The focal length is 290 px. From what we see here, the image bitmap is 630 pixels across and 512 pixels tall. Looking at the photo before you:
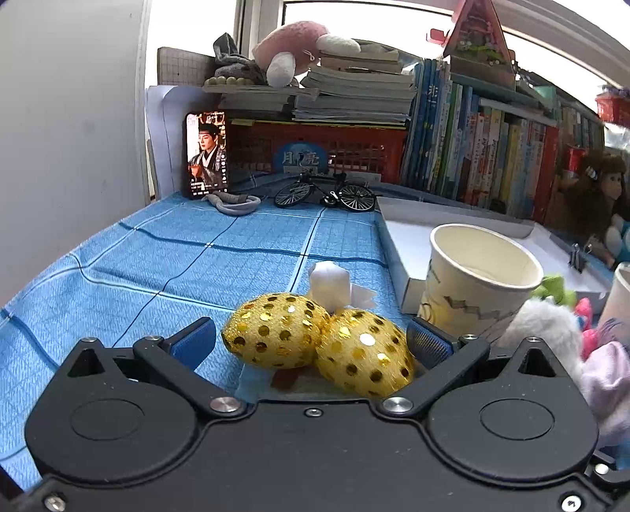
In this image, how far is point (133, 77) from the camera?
302mm

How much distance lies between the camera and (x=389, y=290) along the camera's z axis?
0.265m

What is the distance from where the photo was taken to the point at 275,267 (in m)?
0.290

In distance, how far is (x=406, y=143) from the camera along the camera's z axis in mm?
514

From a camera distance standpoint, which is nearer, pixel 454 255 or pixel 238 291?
pixel 454 255

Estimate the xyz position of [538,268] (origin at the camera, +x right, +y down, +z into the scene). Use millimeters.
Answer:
(135, 13, 138)

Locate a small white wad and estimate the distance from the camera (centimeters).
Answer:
[330, 287], 20.9 centimeters

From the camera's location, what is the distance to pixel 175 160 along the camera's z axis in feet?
1.510

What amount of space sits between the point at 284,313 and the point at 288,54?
0.482 metres

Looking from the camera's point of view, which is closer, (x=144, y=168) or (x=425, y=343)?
(x=425, y=343)

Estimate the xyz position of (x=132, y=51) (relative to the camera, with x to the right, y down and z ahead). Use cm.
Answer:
(-24.9, -26.9, 27.7)

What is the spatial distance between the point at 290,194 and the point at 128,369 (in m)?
0.425

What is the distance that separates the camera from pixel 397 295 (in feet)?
0.808

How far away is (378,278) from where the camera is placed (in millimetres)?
278

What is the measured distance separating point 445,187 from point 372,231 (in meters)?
0.286

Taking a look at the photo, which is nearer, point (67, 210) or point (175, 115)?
point (67, 210)

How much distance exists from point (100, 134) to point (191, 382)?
364 mm

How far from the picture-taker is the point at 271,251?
315mm
